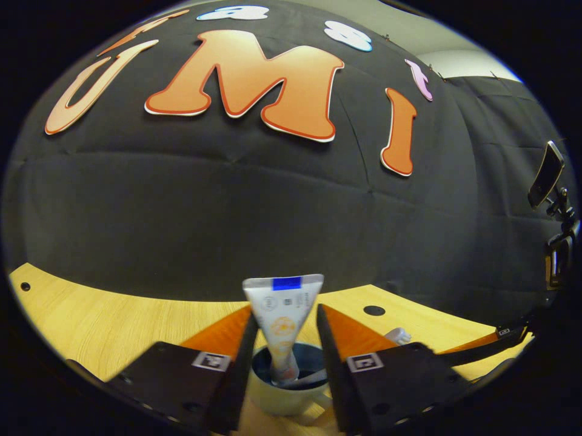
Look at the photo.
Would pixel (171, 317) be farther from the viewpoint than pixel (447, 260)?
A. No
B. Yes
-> A
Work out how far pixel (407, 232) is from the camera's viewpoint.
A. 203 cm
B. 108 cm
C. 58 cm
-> C
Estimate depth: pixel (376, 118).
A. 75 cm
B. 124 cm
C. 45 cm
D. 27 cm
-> C
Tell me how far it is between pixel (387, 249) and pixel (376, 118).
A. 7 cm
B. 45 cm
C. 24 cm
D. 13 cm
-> B
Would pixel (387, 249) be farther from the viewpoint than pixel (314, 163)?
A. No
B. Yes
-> B
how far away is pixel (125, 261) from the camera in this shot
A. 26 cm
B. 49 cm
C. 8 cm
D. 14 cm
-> A
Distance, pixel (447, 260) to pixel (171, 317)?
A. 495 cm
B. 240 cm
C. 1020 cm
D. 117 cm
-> D
